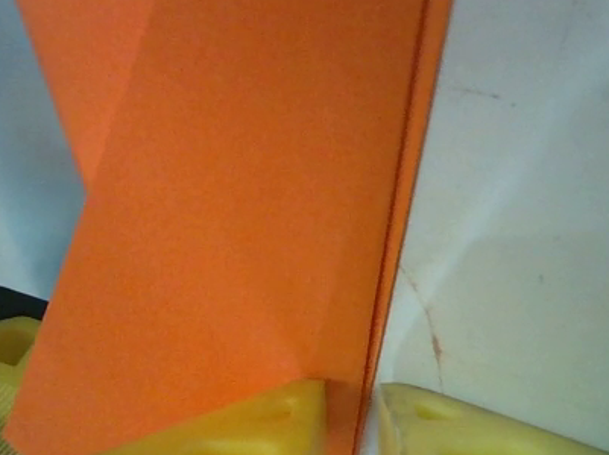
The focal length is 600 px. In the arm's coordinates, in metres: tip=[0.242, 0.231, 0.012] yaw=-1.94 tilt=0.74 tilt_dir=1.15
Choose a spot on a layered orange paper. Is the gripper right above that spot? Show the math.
Layered orange paper: at (240, 82)
Spot straight below the gripper: (356, 408)
Error right in the image: about -0.016 m
Error up in the image: about 0.051 m
Image right, in the arm's axes = (cos(yaw), sin(yaw)) = (cos(-1.94), sin(-1.94)) = (-0.361, -0.933)
Image up, in the arm's axes = (-sin(yaw), cos(yaw)) = (0.933, -0.361)
Move = error right * image right + error up * image up = -0.016 * (-0.361, -0.933) + 0.051 * (0.933, -0.361) = (0.053, -0.003) m
New position = tip + move = (0.242, 0.231) + (0.053, -0.003) = (0.295, 0.228) m
Distance to move = sqrt(0.053^2 + (-0.003)^2) = 0.053 m
Lined up (within 0.02 m)? 0.053 >= 0.02, so no
